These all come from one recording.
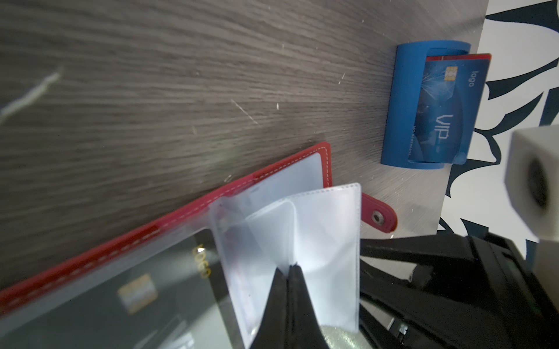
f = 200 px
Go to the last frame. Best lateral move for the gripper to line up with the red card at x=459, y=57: right.
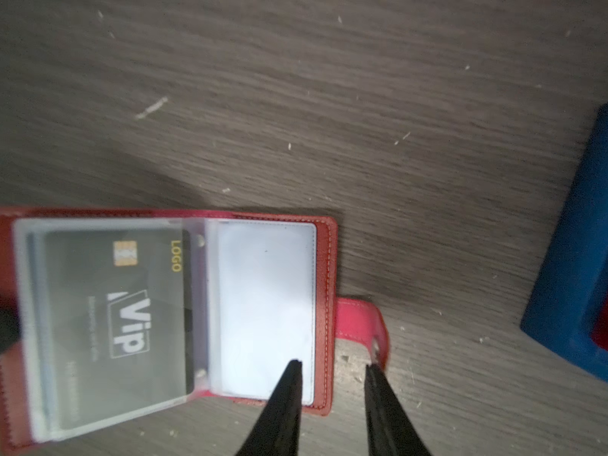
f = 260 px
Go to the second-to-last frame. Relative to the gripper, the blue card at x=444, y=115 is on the right.
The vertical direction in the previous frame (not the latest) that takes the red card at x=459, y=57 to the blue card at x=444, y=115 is down.
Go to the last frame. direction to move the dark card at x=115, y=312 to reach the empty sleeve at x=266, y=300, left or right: right
